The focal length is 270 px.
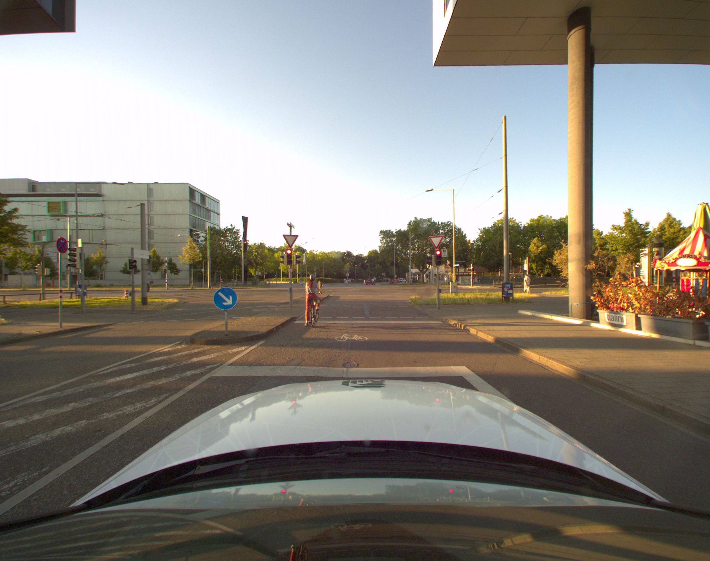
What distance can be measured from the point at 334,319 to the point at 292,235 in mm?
5776

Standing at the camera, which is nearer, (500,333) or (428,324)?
(500,333)

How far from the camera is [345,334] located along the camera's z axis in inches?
306

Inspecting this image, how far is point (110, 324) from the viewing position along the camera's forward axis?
1098cm

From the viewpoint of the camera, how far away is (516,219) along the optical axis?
70.2m

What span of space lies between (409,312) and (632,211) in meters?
24.0

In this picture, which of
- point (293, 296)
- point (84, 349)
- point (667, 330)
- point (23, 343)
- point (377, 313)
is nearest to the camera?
point (667, 330)

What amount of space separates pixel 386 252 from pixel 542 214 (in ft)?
133

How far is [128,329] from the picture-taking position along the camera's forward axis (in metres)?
9.28

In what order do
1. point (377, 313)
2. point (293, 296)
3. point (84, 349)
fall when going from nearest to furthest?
point (84, 349) < point (377, 313) < point (293, 296)

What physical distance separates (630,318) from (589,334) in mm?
1168

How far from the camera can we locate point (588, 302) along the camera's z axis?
9.16 m

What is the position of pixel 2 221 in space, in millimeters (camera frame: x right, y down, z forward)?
(-30638, -4880, 22755)

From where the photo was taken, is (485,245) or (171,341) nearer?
(171,341)

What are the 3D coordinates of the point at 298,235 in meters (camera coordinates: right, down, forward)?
(-3.31, -2.29, 14.29)

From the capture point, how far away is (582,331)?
7098 mm

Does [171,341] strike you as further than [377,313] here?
No

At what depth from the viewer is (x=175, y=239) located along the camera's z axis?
2710 inches

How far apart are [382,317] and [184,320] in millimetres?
8388

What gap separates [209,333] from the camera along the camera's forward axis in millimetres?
7163

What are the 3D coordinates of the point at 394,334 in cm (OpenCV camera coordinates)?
(99, 158, 762)

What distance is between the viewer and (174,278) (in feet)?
226

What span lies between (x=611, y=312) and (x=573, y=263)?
8.53ft
